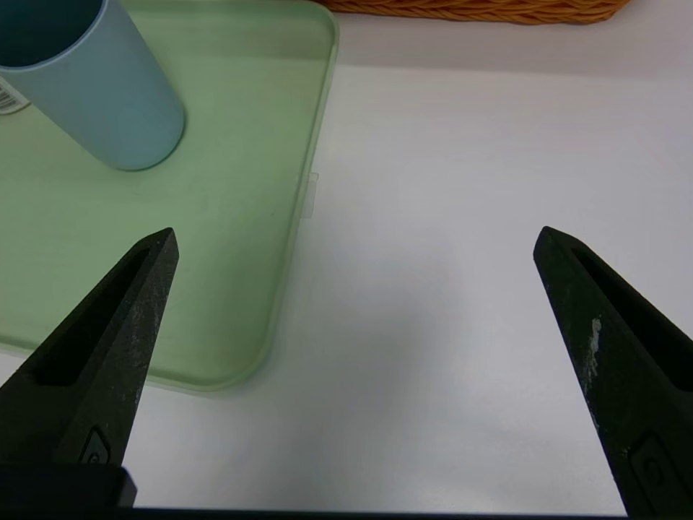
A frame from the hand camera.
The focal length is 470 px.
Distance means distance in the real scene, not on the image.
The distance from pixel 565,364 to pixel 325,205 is 6.1 in.
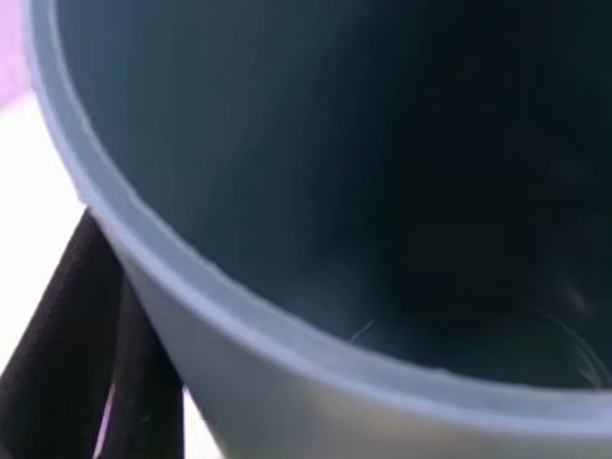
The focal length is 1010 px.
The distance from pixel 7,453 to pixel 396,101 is 2.6 in.
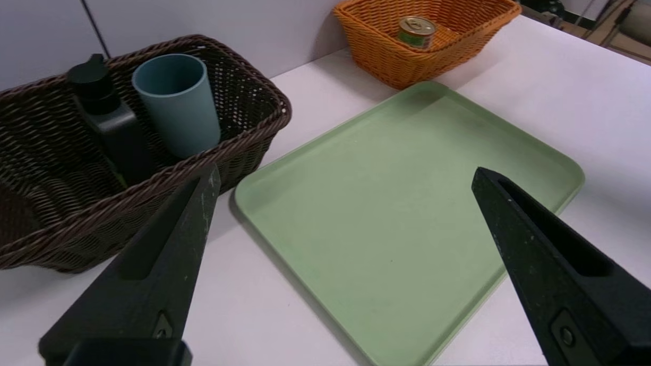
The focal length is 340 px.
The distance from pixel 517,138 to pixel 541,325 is 18.5 in.
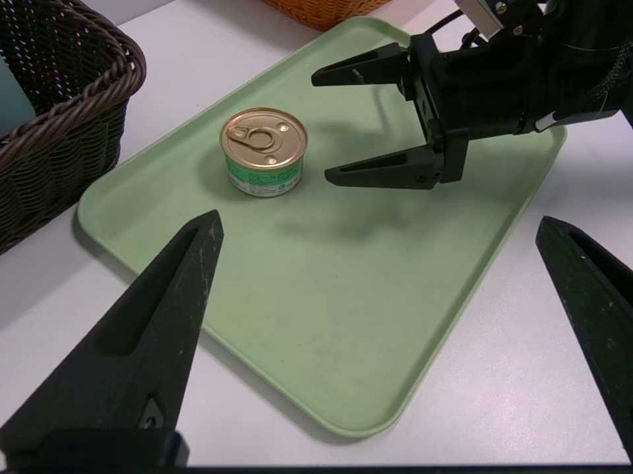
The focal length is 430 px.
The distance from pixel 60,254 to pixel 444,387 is 10.9 in.
